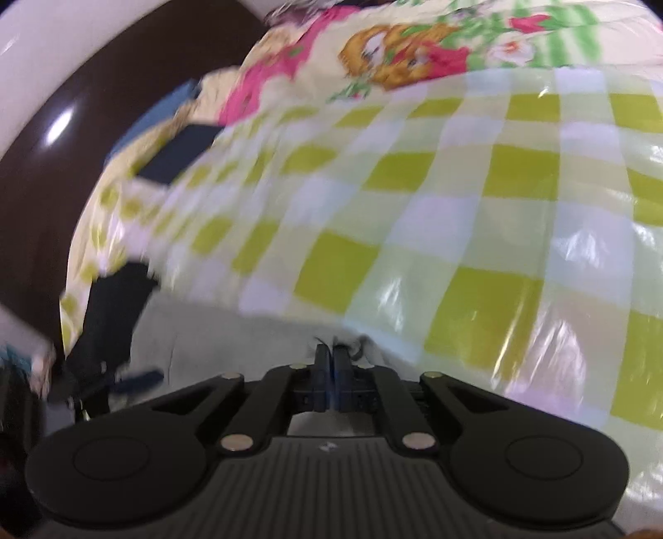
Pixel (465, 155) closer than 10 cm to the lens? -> No
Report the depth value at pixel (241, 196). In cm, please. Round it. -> 37 cm
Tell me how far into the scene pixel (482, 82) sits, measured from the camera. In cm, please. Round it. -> 25 cm
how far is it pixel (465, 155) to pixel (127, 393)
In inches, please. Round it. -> 15 in
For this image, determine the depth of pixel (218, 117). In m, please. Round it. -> 0.73 m
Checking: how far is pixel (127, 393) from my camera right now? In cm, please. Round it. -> 24 cm
